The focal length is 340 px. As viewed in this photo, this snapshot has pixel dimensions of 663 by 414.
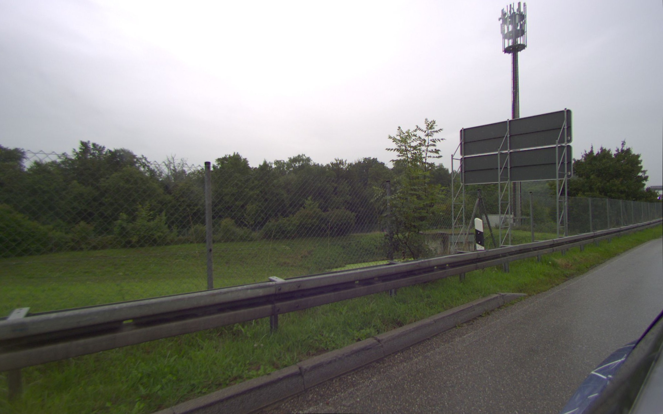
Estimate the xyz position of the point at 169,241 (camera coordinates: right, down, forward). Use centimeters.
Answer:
(-1801, 423, 3927)

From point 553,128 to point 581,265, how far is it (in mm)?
6778

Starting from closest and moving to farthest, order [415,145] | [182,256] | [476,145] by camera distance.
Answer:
[415,145]
[476,145]
[182,256]

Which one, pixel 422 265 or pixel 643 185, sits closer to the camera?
pixel 643 185

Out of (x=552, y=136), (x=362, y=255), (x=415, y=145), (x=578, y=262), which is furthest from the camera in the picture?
(x=362, y=255)

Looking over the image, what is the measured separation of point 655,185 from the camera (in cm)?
2921

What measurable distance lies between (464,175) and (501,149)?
1.97 meters

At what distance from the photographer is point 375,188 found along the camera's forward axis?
17.3ft

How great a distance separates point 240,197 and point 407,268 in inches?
1383

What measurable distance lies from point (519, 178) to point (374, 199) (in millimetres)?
11193

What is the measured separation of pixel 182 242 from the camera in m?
40.2

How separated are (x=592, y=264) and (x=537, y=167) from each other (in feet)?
19.0

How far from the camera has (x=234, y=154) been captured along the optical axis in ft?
209

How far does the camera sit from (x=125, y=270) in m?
32.9

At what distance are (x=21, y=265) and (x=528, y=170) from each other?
38839mm

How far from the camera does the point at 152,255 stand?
1425 inches

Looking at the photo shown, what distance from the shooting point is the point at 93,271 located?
103 feet

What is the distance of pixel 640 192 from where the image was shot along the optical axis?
29.6 m

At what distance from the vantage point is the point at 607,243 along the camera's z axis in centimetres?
1287

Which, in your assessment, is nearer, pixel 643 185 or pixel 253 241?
pixel 643 185

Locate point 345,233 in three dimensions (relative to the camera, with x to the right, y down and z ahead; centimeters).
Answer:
(282, 463, 5354)

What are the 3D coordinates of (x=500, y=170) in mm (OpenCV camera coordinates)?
(7642, -1384, 15076)

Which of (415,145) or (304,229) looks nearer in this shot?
(415,145)
